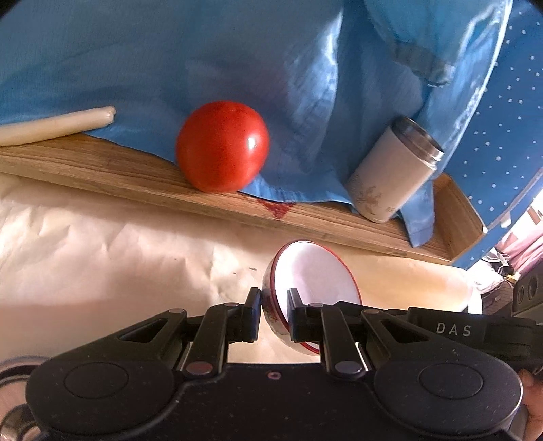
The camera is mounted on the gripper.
Operator: How big is the depth gap between the white steel-topped tumbler near (390, 173) and the spot at (145, 190)? Report lengths in cm. Just the number.
Robot: 5
Operator: i need the depth for the spot at (68, 143)
Report lengths in cm. Just the number.
Robot: 16
Operator: Using depth, how far is the red tomato near (222, 145) from the spot at (342, 153)? Report lengths in cm. Just the number.
Robot: 15
Operator: I'd like the distance from the camera to the wooden tray near (135, 173). Report lengths in cm. Just the number.
Robot: 18
